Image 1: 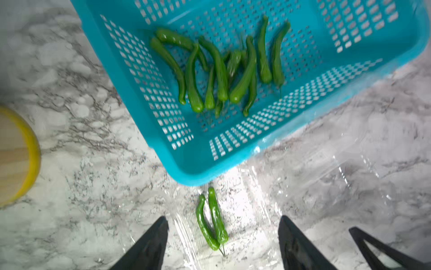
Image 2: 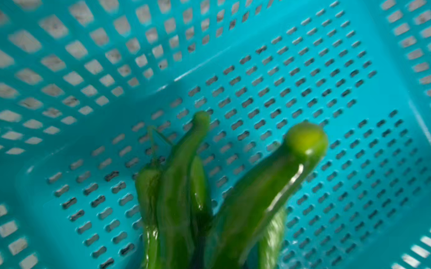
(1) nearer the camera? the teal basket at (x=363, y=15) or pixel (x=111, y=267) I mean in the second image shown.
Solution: I'd say pixel (x=111, y=267).
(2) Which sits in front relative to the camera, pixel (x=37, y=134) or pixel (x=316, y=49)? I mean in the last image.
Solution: It looks like pixel (x=37, y=134) is nearer.
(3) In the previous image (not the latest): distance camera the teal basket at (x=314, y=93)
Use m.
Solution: Close to 0.207 m.
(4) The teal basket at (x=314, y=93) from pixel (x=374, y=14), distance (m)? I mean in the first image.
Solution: I'd say 0.135 m.
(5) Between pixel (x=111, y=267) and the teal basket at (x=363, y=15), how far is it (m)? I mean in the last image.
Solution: My estimate is 0.261 m.
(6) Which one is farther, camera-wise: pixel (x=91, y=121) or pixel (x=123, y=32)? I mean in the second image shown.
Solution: Farther: pixel (x=91, y=121)
